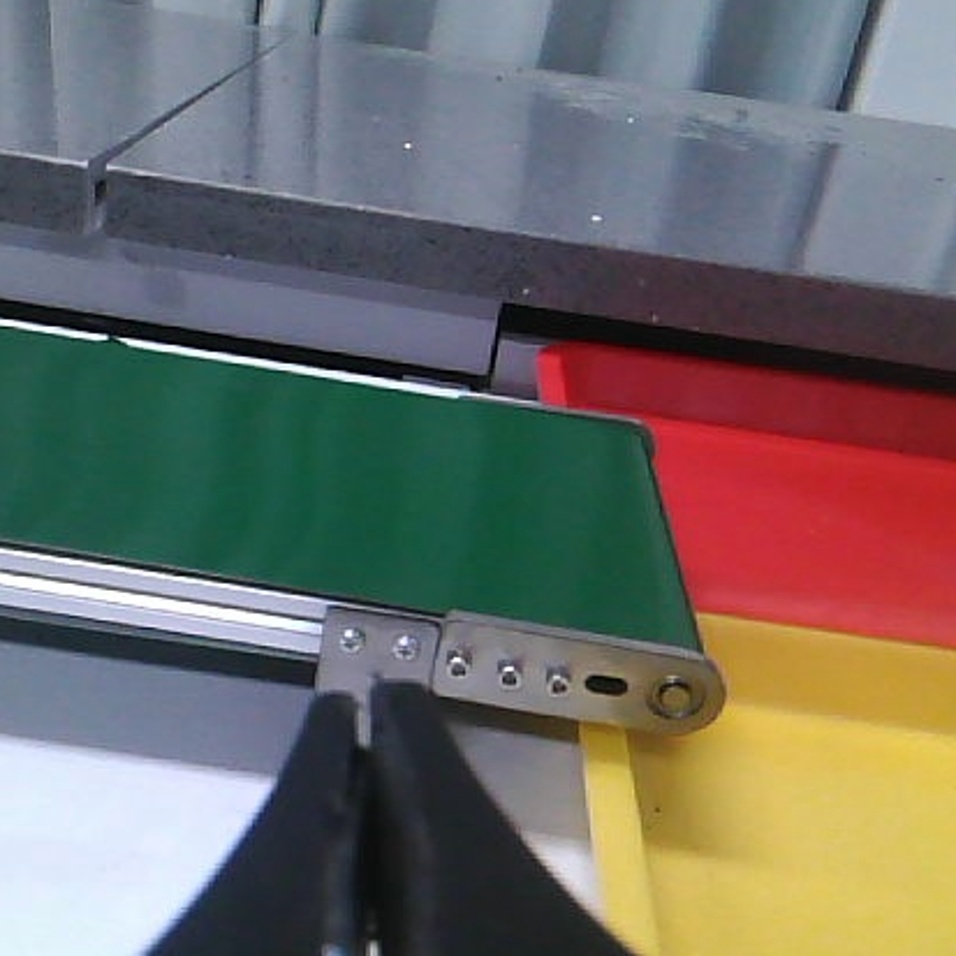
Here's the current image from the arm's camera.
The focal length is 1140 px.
Give the along-axis distance from the fingertip plane to the green conveyor belt at <348, 491>. Reply in plain English.
Projected onto the approach axis, the distance from the fingertips to the green conveyor belt at <348, 491> comes to 254 mm.
State whether the yellow tray at <862, 862> appears left or right of the gripper. Reply in plain English.
The lateral correction needed for the yellow tray at <862, 862> is to the right.
What's the forward offset of the yellow tray at <862, 862> from the fingertips along the tool axis? Reply in plain English.
The forward distance from the fingertips along the tool axis to the yellow tray at <862, 862> is 188 mm.
how far sideways is the green conveyor belt at <348, 491> from the tool tip
Reply in plain English.
The side-to-side move that centers the gripper on the green conveyor belt at <348, 491> is 8 mm to the left.
Gripper vs the yellow tray at <862, 862> in the camera picture: move up or move down to point straight at it? Reply in plain English.
In the camera picture, the vertical way to aim at the yellow tray at <862, 862> is down.
